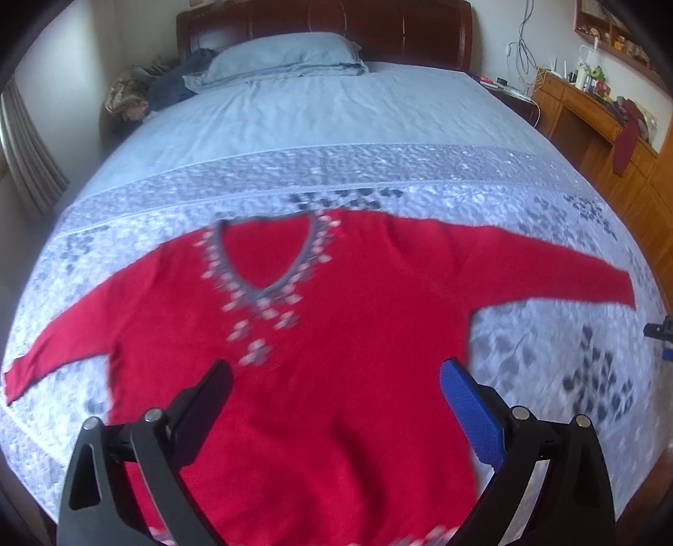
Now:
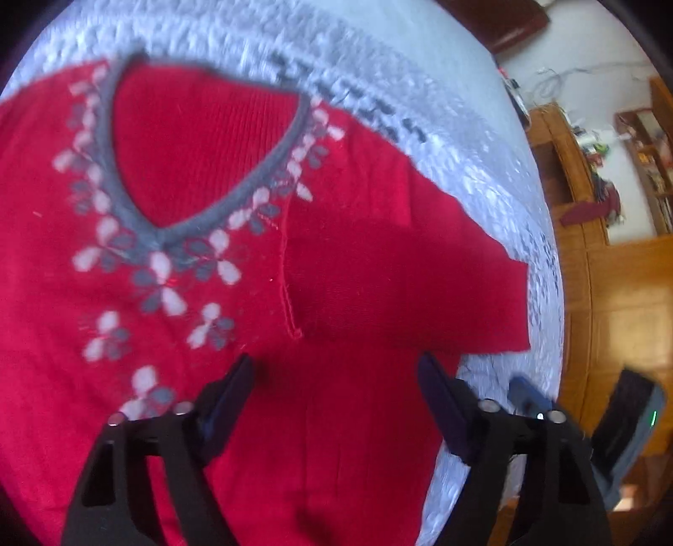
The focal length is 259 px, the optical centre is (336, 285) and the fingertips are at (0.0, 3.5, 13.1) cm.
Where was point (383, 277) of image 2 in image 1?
[379, 281]
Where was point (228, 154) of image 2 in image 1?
[284, 252]
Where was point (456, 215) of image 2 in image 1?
[437, 229]
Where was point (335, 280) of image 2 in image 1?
[349, 289]
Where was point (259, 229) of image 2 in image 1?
[306, 279]
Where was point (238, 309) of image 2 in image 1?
[300, 310]
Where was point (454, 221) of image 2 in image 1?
[437, 233]
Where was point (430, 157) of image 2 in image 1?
[409, 203]
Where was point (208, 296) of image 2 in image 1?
[286, 309]
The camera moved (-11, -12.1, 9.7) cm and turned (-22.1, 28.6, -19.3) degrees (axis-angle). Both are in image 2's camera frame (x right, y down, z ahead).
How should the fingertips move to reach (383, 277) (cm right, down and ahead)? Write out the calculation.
In image 1: (379, 281)
Lens distortion: small
With the camera's turn undone = (379, 281) rotated by (22.1, -28.6, 19.3) degrees = (263, 165)
Shift in x = 263 − 383 = -120 px
Pixels from centre = 263 − 336 = -73 px
Depth = (focal length × move right − pixels from centre × move ahead) ÷ shift = (259 × (-11) − (-73) × 9.7) ÷ (-120) = (-2849 − (-708.1)) ÷ (-120) = -2140.9 ÷ (-120) = 17.8 cm
Right of the camera = (x − centre x) × depth ÷ focal length = (383 − 336) × 17.8 ÷ 259 = 3.2 cm
Down from the camera = (y − centre y) × depth ÷ focal length = (277 − 285) × 17.8 ÷ 259 = -0.5 cm
From the fingertips = (right, down, depth) − fingertips = (3.2, -0.5, 17.8) − (0.0, 3.5, 13.1) = (3.2, -4.0, 4.7) cm
Is that point where the fingertips would close? no
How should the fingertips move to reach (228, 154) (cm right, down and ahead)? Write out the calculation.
In image 1: (284, 252)
Lens distortion: too large to triangulate
Depth ≈ 13.1 cm
Right of the camera ≈ -6.4 cm
Down from the camera ≈ -7.9 cm
From the fingertips = (right, down, depth) − fingertips = (-6.4, -7.9, 13.1) − (0.0, 3.5, 13.1) = (-6.4, -11.4, 0.0) cm
Is that point where the fingertips would close? no
